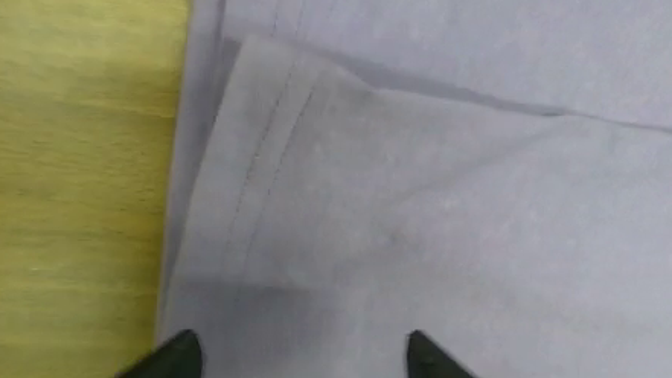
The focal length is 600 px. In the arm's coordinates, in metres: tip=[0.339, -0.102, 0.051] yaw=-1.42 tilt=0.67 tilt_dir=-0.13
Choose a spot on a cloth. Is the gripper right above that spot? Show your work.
Cloth: at (611, 269)
Spot straight below the gripper: (284, 313)
Gap right in the picture: about 0.107 m
Gap up in the picture: about 0.007 m
Picture right, in the arm's axes = (cos(yaw), sin(yaw)) = (cos(-1.42), sin(-1.42)) = (0.150, -0.989)
Picture up, in the arm's axes = (-sin(yaw), cos(yaw)) = (0.989, 0.150)
Move = gap right * picture right + gap up * picture up = 0.107 * (0.150, -0.989) + 0.007 * (0.989, 0.150) = (0.023, -0.105) m
Goal = tip + move = (0.339, -0.102) + (0.023, -0.105) = (0.362, -0.207) m
Length of the move = sqrt(0.023^2 + (-0.105)^2) = 0.107 m
Lined up (within 0.02 m)? 0.107 >= 0.02, so no
